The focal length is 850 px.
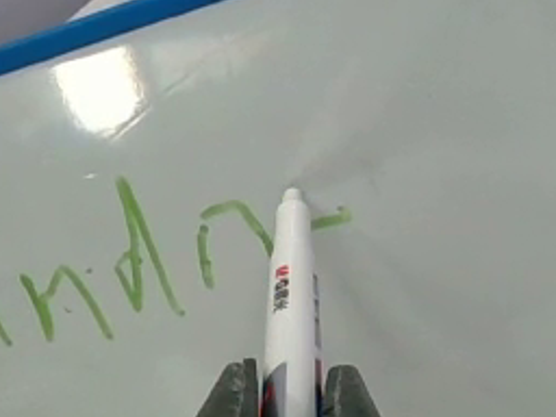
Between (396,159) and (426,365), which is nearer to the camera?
(396,159)

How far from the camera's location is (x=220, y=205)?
0.21m

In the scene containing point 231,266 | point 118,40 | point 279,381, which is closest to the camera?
point 279,381

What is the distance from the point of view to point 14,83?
20.4 centimetres

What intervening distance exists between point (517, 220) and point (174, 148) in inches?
3.32

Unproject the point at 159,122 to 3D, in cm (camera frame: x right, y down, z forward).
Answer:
(-2.7, -2.0, 20.4)

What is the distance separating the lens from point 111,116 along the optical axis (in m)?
0.20

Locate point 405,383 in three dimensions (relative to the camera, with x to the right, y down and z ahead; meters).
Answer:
(0.035, 0.048, 0.229)

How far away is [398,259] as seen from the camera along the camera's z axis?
0.21 m

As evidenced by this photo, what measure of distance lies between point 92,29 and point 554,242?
0.392 ft

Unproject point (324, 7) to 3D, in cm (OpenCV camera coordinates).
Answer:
(1.0, -4.3, 18.8)

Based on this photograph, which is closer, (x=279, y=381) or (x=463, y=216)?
(x=279, y=381)

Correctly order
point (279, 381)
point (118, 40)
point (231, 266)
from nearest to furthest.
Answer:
point (279, 381), point (118, 40), point (231, 266)

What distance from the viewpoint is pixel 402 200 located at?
0.21 metres

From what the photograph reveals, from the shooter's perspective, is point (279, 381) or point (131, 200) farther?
point (131, 200)

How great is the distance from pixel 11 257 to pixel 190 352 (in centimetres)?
5.3

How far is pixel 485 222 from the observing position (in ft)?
0.68

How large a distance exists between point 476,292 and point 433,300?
0.01 m

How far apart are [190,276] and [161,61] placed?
5.6cm

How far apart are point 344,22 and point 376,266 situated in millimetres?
61

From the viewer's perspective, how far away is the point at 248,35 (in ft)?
0.63

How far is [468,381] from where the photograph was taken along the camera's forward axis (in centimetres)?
22.6

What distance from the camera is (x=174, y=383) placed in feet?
0.78
